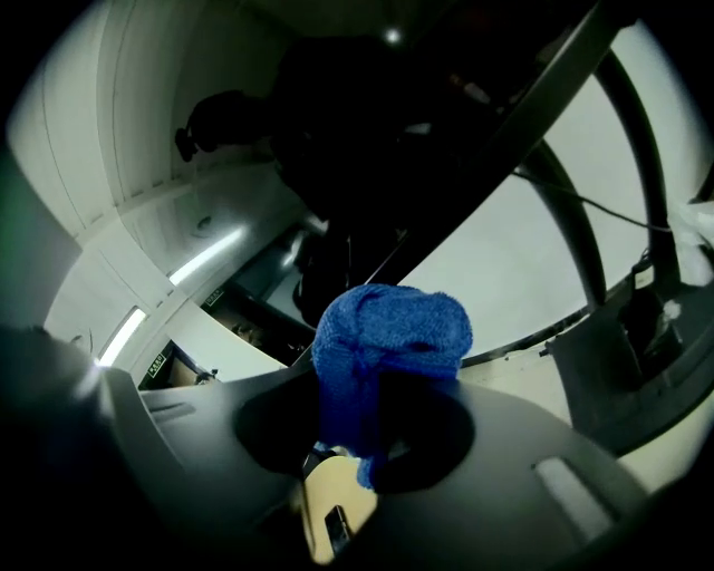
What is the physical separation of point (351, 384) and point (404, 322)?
0.043 meters

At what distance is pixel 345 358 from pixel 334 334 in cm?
1.4

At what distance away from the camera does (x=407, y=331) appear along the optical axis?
0.084 m

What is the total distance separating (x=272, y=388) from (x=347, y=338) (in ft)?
0.139

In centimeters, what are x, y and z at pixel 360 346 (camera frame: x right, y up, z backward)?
(0.0, -3.3, -8.3)

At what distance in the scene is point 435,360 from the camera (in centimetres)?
8.2

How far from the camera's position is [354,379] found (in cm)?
8.1

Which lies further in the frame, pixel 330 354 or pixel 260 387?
pixel 330 354

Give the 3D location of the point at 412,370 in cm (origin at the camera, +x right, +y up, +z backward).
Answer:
(2.8, -4.7, -8.2)

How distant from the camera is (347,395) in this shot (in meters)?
0.078

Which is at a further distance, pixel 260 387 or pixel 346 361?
pixel 346 361

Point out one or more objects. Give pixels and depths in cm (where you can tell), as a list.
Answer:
- blue cloth (387, 336): 8.3 cm
- dark screen (379, 123)

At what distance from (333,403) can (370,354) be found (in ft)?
0.111

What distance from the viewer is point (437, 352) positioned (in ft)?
0.274

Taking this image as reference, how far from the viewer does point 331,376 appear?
0.081 m

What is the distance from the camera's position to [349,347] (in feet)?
0.275

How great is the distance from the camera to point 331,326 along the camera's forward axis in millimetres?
88
